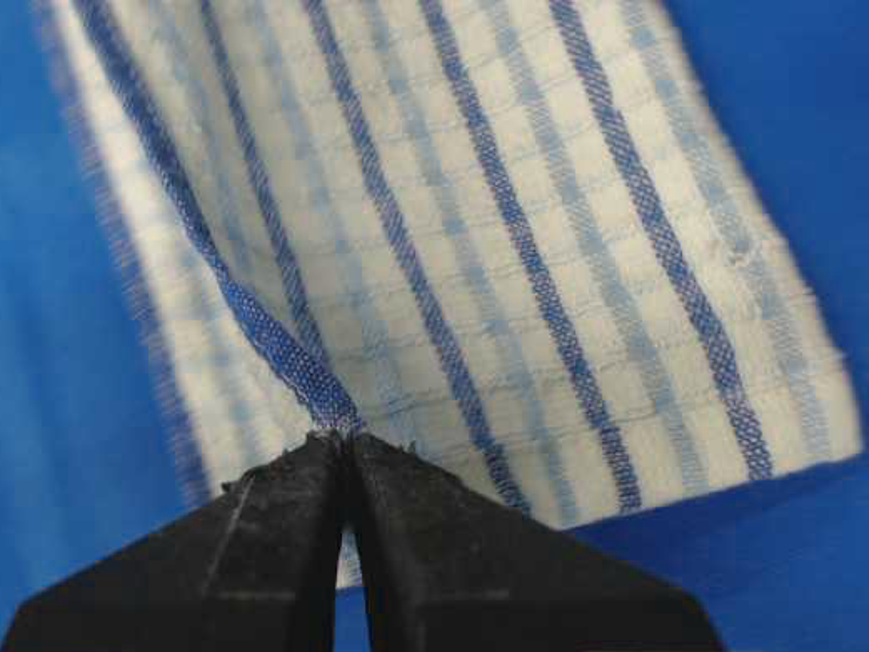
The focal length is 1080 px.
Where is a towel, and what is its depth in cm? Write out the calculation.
Position in the image: (521, 250)
Edge pixels: (140, 263), (794, 263)
Size in the image = 794 − 140 = 654 px
Actual size ≈ 14.3 cm
Distance from the camera = focal length × actual size / size in the image = 1080 × 14.3 / 654 = 23.6 cm
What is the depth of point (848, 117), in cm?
23.3
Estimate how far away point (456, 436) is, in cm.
22.5
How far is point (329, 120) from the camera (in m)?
0.248
